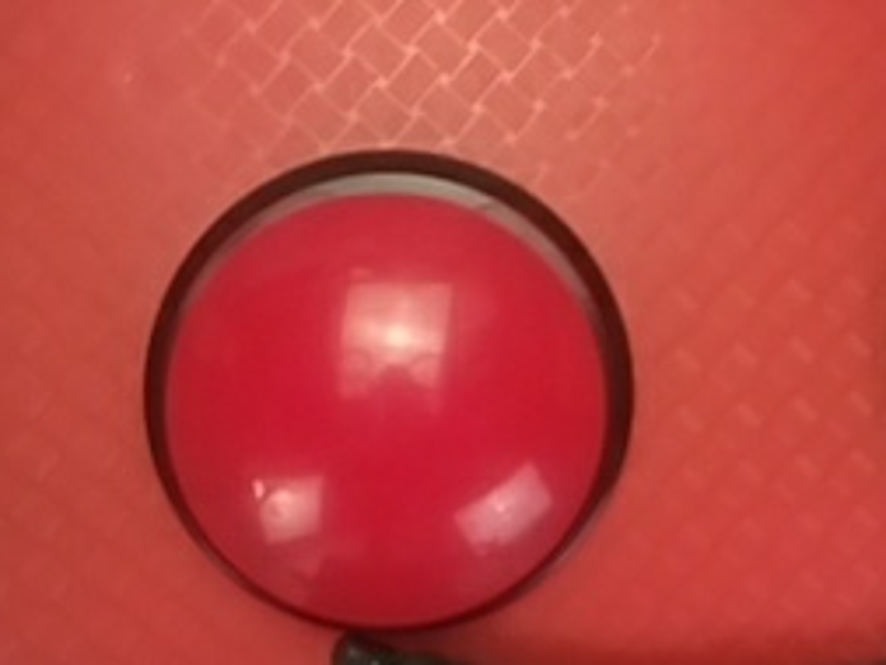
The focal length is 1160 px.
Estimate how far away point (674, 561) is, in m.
0.217
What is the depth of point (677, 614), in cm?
21.8
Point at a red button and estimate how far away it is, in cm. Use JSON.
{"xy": [386, 362], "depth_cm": 17.2}
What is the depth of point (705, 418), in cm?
21.6
